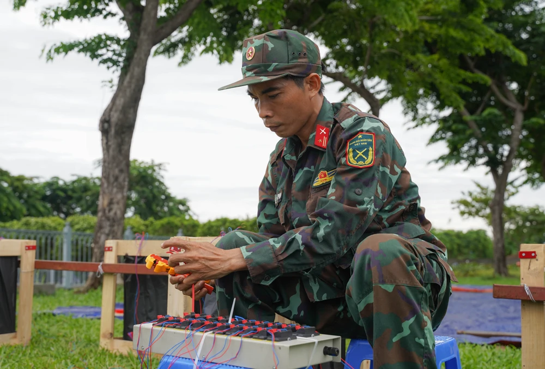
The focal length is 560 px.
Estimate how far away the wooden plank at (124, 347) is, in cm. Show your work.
Opposite edges: (112, 347), (135, 351)
Real size ≈ 16.7 cm
Apparent size = √((135 - 112)² + (351 - 347)²) = 23 px
Distance = focal length · real size / apparent size = 560 · 16.7 / 23 = 406.6 cm
